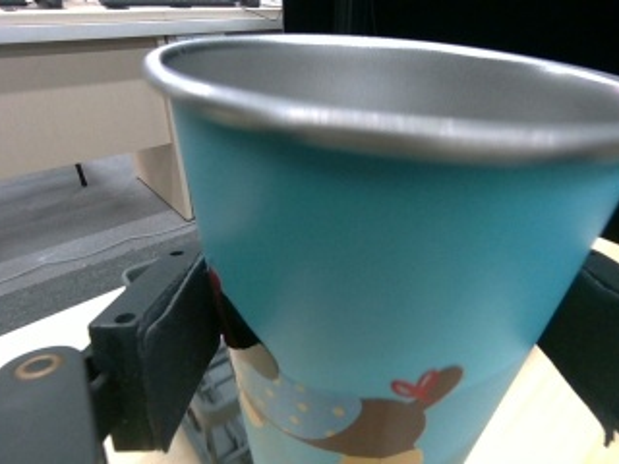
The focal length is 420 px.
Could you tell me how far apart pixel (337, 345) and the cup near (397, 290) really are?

14 millimetres.

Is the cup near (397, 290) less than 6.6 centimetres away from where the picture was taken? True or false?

True.

